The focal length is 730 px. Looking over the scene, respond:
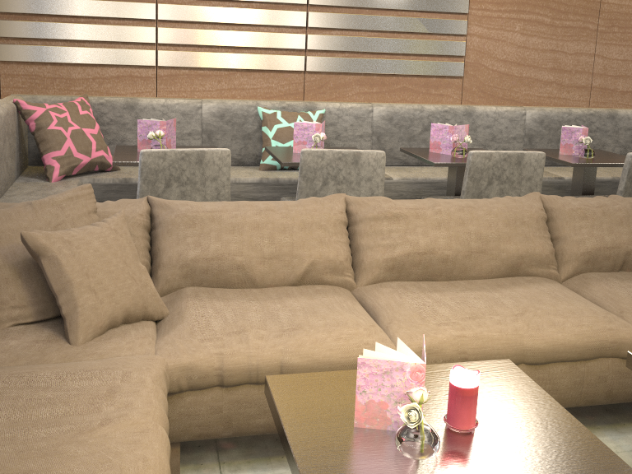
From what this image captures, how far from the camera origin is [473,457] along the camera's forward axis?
59.0 inches

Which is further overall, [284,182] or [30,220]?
[284,182]

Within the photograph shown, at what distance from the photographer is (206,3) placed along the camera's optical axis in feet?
13.9

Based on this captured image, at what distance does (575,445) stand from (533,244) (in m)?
1.22

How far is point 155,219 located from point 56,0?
223 cm

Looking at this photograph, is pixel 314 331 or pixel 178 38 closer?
pixel 314 331

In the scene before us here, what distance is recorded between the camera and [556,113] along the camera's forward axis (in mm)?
4763

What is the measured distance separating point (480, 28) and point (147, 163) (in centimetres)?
269

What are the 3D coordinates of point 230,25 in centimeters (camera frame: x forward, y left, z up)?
(431, 52, 127)

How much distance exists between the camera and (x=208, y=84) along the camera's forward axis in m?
4.37

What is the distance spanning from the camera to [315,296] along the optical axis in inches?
95.2

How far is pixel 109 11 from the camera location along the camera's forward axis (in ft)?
13.5

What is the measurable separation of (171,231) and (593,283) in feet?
4.97

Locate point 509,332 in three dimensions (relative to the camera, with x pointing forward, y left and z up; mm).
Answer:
(2210, -582, -284)

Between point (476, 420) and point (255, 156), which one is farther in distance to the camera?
point (255, 156)

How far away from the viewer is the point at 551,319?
2308 millimetres

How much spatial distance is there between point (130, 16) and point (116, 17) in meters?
0.08

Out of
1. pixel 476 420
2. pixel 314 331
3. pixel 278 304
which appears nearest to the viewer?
pixel 476 420

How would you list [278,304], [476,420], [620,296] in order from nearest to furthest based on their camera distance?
[476,420] → [278,304] → [620,296]

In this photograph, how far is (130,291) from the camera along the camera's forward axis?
6.92ft

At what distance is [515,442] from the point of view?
156cm

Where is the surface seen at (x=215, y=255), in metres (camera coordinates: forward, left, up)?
(2.38, 0.33, -0.06)

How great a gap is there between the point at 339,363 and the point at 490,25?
3.32m
